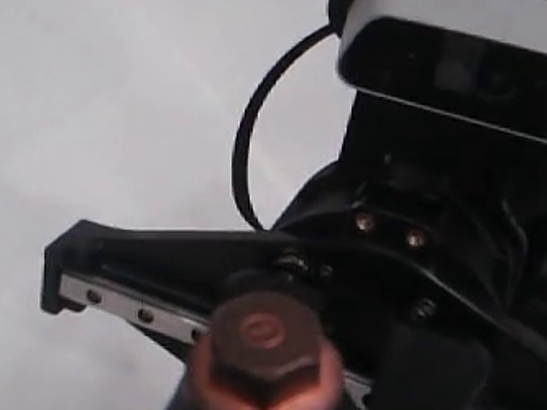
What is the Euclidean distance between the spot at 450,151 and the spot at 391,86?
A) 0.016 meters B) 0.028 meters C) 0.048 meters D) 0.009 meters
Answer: B
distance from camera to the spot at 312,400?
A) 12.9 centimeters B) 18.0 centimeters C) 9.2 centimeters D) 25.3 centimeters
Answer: C
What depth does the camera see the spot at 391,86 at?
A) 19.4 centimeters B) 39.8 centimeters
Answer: A
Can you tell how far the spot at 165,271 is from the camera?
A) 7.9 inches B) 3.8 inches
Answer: A
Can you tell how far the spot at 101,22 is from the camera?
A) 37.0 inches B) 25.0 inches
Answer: B
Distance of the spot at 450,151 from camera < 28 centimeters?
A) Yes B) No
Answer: A
